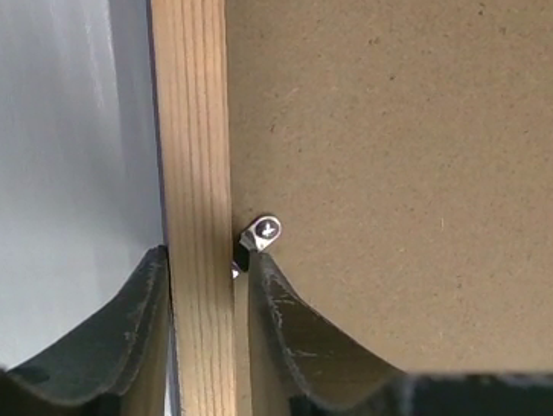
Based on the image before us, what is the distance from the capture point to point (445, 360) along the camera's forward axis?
214 mm

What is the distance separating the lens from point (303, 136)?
0.548 ft

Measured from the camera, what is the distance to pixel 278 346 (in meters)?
0.09

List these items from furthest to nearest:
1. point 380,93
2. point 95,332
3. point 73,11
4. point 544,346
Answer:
point 544,346 > point 380,93 > point 73,11 > point 95,332

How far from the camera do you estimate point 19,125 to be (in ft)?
0.46

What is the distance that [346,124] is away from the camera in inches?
6.68

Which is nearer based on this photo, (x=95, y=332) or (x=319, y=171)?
(x=95, y=332)

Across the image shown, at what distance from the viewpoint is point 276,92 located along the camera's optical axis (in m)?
0.16

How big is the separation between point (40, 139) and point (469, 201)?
131mm

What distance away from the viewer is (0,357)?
0.16 metres

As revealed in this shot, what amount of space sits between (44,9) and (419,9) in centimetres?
9.9

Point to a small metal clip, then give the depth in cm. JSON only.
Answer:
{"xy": [262, 232], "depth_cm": 17.3}

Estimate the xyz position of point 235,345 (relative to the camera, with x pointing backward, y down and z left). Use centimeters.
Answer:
(-18.0, 4.2, 1.3)

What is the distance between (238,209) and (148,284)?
5.6cm

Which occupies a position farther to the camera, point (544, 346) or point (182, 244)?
point (544, 346)

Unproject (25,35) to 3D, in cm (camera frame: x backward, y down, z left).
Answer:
(-13.2, -4.0, 5.9)

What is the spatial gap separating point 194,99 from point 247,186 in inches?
1.43

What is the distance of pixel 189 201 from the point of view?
146mm
